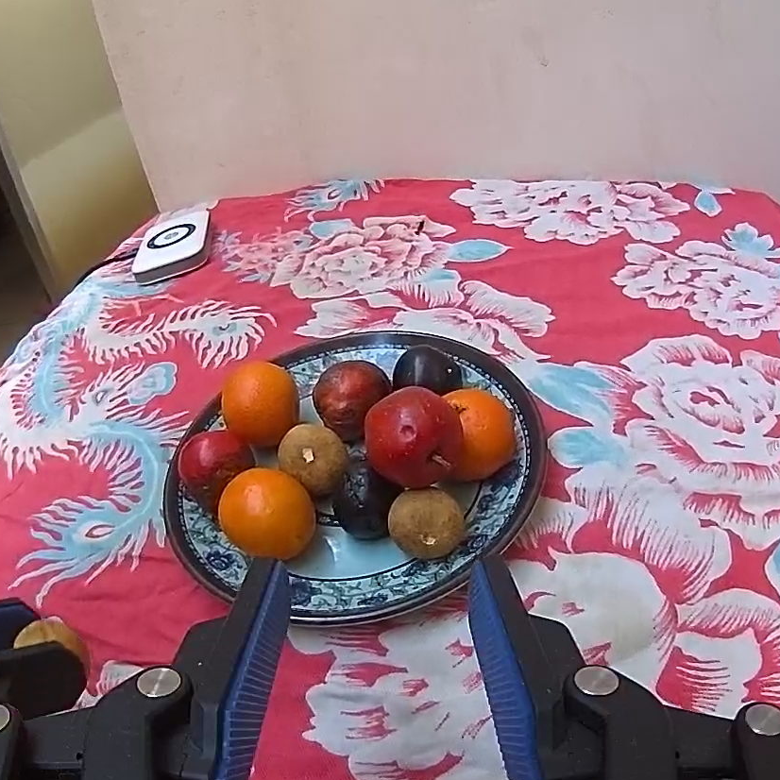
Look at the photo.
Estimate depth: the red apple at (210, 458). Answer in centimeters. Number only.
20.7
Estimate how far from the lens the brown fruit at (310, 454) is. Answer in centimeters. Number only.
20.5
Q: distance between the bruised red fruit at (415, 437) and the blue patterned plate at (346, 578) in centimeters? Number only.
5.5
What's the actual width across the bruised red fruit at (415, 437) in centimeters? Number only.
3.1
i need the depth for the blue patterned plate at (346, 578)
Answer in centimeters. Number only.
19.1
